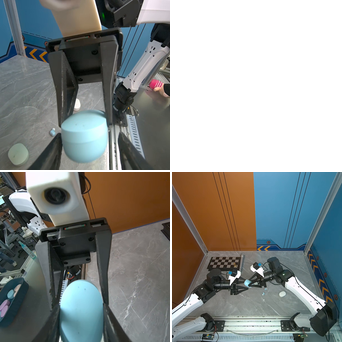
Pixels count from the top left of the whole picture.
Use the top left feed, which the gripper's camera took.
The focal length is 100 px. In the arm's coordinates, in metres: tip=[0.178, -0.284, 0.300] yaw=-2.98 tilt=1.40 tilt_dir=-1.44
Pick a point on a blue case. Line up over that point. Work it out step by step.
Blue case: at (84, 137)
Going straight down, the gripper lands at: (89, 138)
Error right in the picture ≈ -0.009 m
Error up in the picture ≈ -0.012 m
Picture right, in the arm's axes = (cos(yaw), sin(yaw)) = (cos(-2.98), sin(-2.98)) = (-0.987, -0.161)
Picture up, in the arm's axes = (-sin(yaw), cos(yaw)) = (0.161, -0.987)
Move = error right * picture right + error up * picture up = -0.009 * (-0.987, -0.161) + (-0.012) * (0.161, -0.987) = (0.007, 0.013) m
Goal = tip + move = (0.178, -0.284) + (0.007, 0.013) = (0.185, -0.271) m
Distance to move = sqrt(0.007^2 + 0.013^2) = 0.015 m
Already lined up (within 0.02 m)? 0.015 < 0.02, so yes
